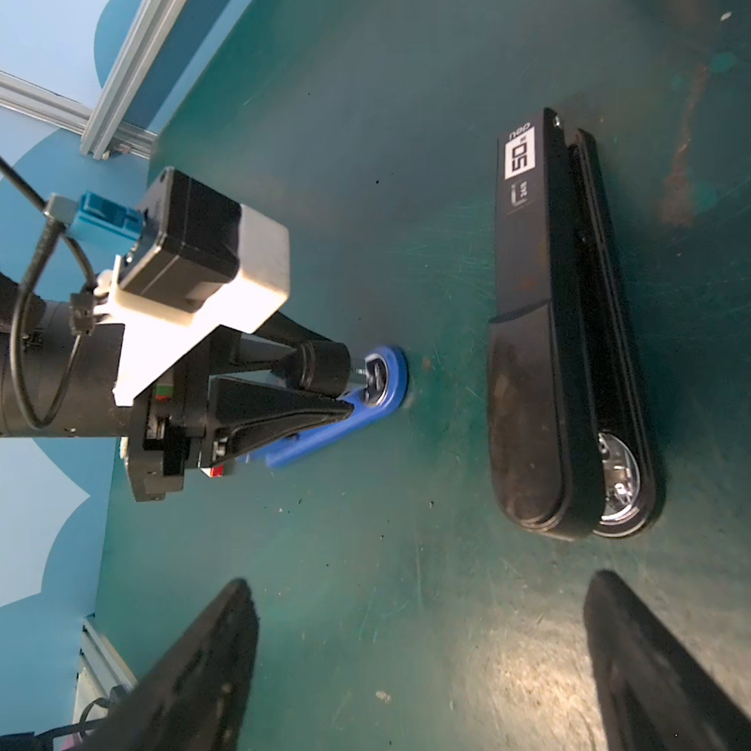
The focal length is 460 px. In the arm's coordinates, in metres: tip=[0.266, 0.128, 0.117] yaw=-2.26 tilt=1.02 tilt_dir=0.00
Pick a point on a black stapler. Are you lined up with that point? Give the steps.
Black stapler: at (561, 356)
Where the gripper would land if lowered vertically: (618, 539)
Error right in the image ≈ 0.008 m, after correcting for the viewing angle (in raw pixels, the point is left of the landing spot)
Error up in the image ≈ 0.055 m
Image right, in the arm's axes = (cos(yaw), sin(yaw)) = (cos(-2.26), sin(-2.26)) = (-0.636, -0.772)
Image up, in the arm's axes = (-sin(yaw), cos(yaw)) = (0.772, -0.636)
Move = error right × image right + error up × image up = 0.008 × (-0.636, -0.772) + 0.055 × (0.772, -0.636) = (0.037, -0.041) m
Goal = tip + move = (0.266, 0.128) + (0.037, -0.041) = (0.303, 0.087) m
Distance to move = √(0.037² + (-0.041)²) = 0.055 m
Lined up (within 0.02 m)? 0.055 ≥ 0.02, so no
